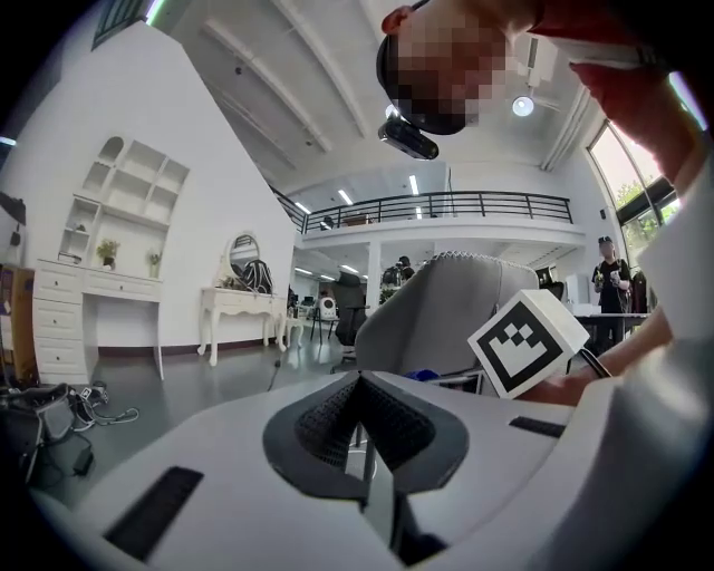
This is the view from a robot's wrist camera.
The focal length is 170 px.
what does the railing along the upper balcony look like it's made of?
black metal

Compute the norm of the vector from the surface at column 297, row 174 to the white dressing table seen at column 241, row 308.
20.8 feet.

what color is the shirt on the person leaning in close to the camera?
red

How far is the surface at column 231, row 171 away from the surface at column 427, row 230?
12.7 feet.

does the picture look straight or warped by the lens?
it's strongly warped like a fisheye shot, with dark corners around the edges.

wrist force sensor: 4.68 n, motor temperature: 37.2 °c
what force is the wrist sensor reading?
4.68 n

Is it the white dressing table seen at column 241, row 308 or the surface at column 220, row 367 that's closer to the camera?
The surface at column 220, row 367.

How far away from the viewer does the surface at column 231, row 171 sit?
5.5 feet.

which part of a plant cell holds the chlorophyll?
the chloroplasts

